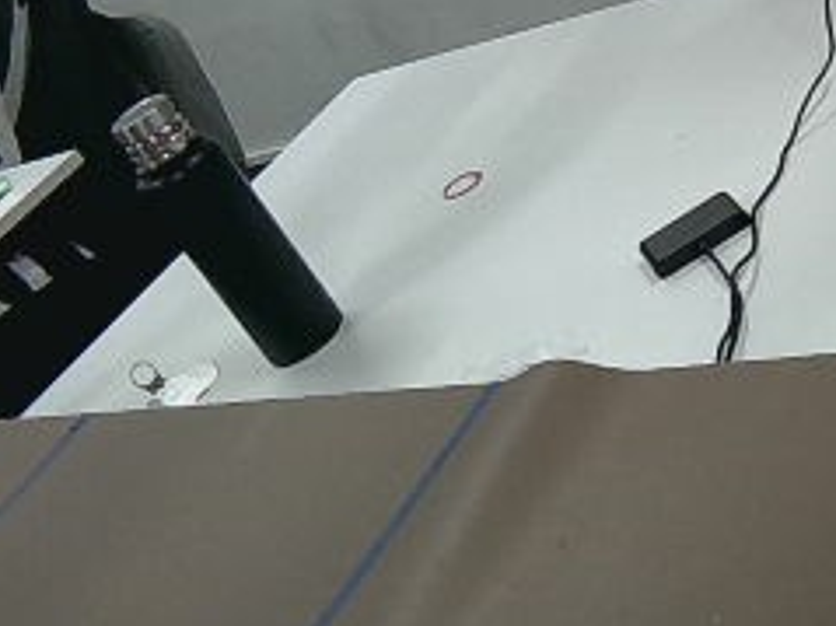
- Teleop here, how wide is the black bottle so I can set the jaws? In m, please.
- 0.07 m.
- What depth would a depth sensor at the camera report for the black bottle? In m, please.
- 1.20 m.
- I'd like the real length of the black bottle, please. In m, please.
- 0.23 m.
